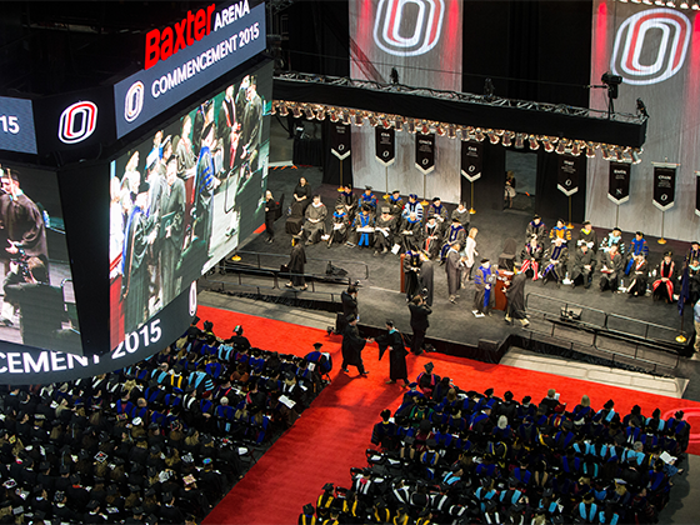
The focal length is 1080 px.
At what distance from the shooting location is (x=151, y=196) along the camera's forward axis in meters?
18.9

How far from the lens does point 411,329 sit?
26.6 m

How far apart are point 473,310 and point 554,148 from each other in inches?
216

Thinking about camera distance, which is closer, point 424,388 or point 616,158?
point 424,388

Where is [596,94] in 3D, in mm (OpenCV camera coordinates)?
(6980, -4754, 30514)

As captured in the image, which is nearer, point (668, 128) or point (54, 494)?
point (54, 494)

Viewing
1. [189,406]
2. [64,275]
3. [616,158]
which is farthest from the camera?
[616,158]

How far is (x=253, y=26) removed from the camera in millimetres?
21149

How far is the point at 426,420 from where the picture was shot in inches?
861

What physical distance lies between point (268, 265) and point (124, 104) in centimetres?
1342

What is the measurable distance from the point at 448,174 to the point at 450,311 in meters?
7.60

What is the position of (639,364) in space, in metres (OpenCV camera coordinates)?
(6.82, 2.40, 25.46)

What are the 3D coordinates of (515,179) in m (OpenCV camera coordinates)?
(5.48, -2.75, 35.70)

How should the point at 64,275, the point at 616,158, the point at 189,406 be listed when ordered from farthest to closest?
the point at 616,158, the point at 189,406, the point at 64,275

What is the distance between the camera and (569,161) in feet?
103

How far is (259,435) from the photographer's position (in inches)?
902

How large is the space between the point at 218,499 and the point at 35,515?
352cm

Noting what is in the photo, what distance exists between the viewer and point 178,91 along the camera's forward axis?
1904cm

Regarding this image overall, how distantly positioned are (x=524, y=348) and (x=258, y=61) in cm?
988

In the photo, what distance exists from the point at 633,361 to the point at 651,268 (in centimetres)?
463

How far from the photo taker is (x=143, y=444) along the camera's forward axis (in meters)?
21.9

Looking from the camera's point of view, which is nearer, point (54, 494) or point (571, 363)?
point (54, 494)

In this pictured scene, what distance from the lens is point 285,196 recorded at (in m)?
35.0
